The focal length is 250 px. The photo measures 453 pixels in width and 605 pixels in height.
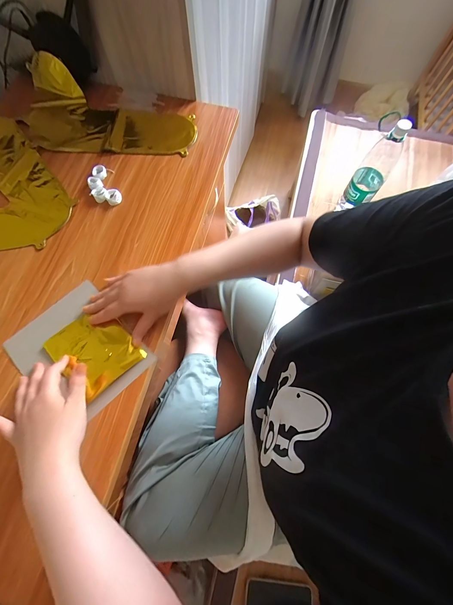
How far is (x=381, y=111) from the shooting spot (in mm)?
1518

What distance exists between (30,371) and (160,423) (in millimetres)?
284

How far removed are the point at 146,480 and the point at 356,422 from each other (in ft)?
1.441

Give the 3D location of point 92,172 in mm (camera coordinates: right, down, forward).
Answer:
(-269, -261, 503)

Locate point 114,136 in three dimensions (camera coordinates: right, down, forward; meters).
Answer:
(-0.241, -0.359, 0.542)

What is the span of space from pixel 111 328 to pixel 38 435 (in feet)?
0.526

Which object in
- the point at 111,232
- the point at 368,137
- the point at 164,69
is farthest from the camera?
the point at 368,137

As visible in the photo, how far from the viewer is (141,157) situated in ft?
1.701

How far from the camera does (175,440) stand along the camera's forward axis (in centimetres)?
50.5

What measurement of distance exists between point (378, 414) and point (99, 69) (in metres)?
0.809

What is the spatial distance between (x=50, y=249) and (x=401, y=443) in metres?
0.561

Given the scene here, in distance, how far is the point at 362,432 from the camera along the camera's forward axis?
21.0 centimetres

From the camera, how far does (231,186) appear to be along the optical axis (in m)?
1.283

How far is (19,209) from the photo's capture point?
48.9 cm

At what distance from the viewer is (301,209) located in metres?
1.016

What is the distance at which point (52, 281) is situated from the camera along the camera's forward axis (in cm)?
43.9

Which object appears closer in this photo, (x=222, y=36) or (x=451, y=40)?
(x=222, y=36)

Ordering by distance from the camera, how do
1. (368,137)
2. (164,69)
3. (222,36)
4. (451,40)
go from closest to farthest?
(164,69) → (222,36) → (368,137) → (451,40)

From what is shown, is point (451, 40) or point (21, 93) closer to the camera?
point (21, 93)

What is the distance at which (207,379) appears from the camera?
2.006 ft

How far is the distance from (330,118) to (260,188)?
527mm

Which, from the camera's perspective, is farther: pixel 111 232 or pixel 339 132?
pixel 339 132

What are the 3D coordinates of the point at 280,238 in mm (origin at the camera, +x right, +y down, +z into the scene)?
(90, -107, 416)
